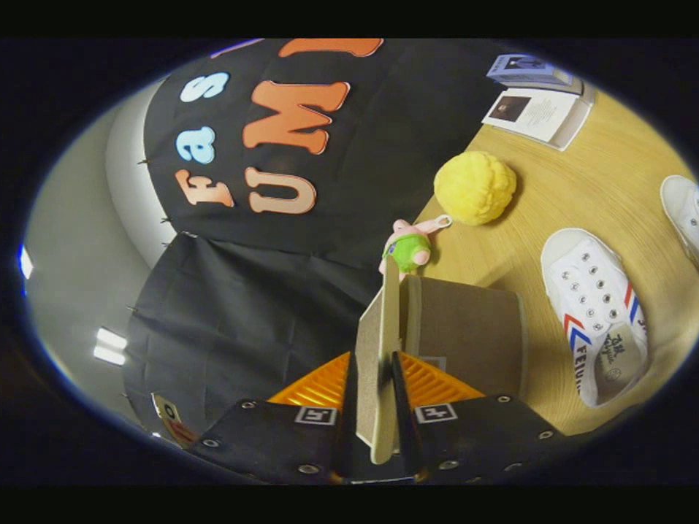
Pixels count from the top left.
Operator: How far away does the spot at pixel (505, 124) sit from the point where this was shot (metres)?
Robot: 0.242 metres.
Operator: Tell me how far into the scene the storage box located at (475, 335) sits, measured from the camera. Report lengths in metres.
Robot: 0.148 metres.
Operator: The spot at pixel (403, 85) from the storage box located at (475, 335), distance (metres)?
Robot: 0.566 metres.
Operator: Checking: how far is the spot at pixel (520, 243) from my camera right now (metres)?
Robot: 0.194 metres.
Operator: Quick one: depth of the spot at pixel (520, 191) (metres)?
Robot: 0.203 metres.
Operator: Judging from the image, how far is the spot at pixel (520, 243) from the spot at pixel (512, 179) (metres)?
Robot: 0.090 metres.
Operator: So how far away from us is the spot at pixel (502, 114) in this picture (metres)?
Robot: 0.248 metres.
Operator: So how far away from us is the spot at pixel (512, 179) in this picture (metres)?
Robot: 0.199 metres.
